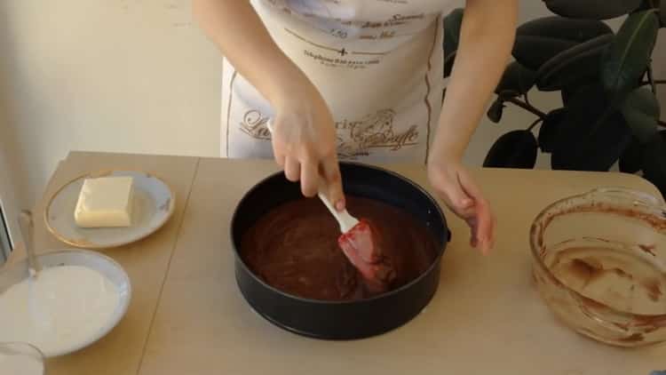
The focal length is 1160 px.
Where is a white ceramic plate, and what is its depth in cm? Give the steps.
Position in the image: (107, 237)
Edge pixels: (46, 223), (175, 202)
Span in pixels = sqrt((175 - 46)^2 + (223 - 202)^2) = 131 px
True span: about 16.6 cm
Depth = focal length * true span / span in pixels = 1160 * 16.6 / 131 = 147.0 cm
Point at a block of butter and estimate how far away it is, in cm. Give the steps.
Position in the image: (106, 203)
Edge pixels: (75, 218), (133, 188)
Span in pixels = sqrt((133 - 75)^2 + (218 - 188)^2) = 65 px
True span: about 8.2 cm
Depth = focal length * true span / span in pixels = 1160 * 8.2 / 65 = 146.3 cm
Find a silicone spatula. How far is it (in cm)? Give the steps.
Position in the image: (359, 244)
Edge pixels: (270, 122), (387, 287)
Span in pixels = sqrt((387 - 270)^2 + (287 - 122)^2) = 202 px
True span: about 23.9 cm
Depth = focal length * true span / span in pixels = 1160 * 23.9 / 202 = 137.2 cm
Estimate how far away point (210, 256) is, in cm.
143.2
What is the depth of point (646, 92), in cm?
182.6
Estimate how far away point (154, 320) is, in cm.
134.7
